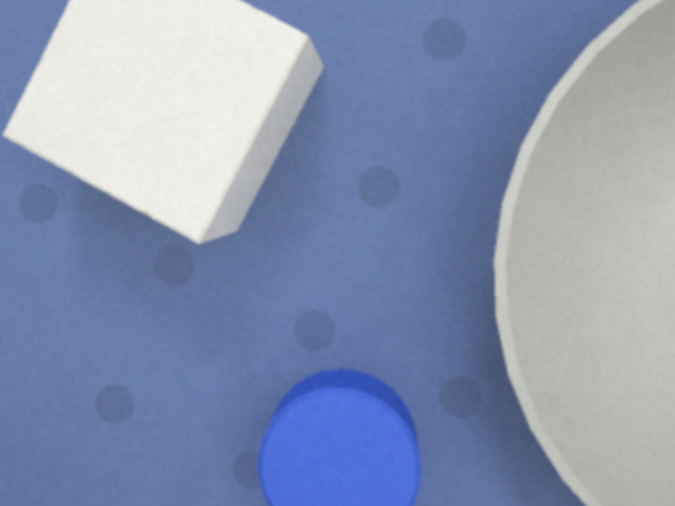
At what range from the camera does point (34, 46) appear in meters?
0.280

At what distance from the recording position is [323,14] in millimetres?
275

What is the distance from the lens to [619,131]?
10.18 inches

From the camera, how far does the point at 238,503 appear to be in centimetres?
28.9

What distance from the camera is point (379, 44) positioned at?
0.275m

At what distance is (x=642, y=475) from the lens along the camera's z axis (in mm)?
256

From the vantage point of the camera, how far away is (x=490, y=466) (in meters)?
0.284

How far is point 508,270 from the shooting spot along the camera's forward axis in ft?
0.772
